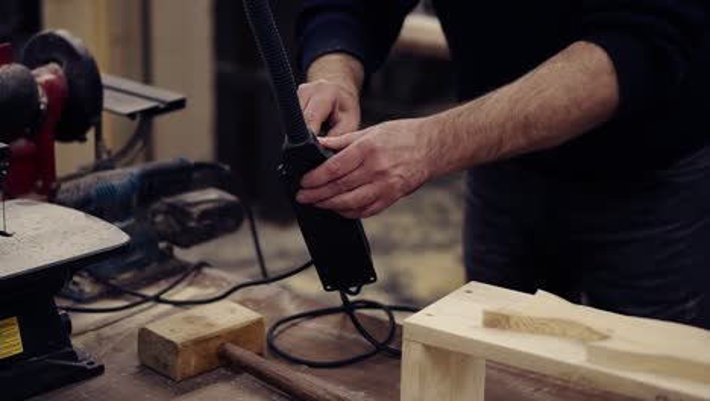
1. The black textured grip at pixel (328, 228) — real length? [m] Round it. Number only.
0.22
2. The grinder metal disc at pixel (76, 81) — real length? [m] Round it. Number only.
0.18
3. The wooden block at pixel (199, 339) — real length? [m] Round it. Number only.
0.18
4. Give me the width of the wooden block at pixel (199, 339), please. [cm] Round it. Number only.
9
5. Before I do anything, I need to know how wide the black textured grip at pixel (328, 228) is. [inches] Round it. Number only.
3
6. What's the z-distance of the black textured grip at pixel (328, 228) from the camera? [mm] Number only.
2326
